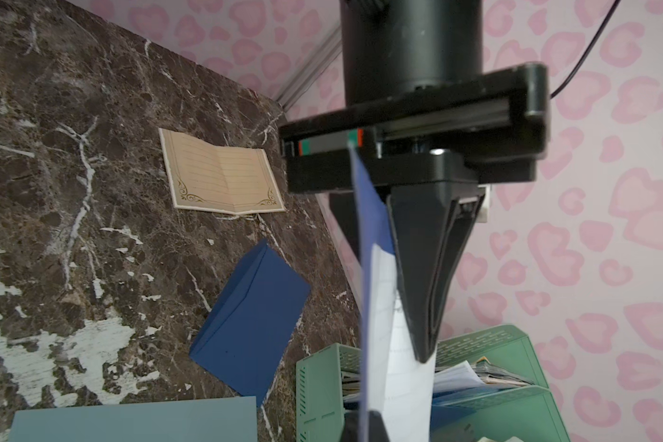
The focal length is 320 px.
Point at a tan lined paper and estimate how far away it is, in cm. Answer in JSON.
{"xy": [219, 179], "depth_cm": 53.2}
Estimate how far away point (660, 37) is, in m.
0.455
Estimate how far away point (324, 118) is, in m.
0.136
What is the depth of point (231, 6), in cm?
60.2
